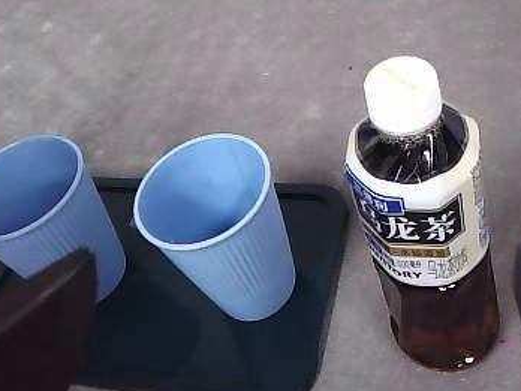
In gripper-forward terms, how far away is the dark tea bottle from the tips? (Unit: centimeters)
~14.7 cm
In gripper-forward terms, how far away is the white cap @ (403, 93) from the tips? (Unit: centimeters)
~14.8 cm
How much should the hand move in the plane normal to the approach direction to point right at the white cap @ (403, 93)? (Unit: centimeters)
right: 3.9 cm; down: 2.1 cm
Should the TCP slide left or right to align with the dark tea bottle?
right
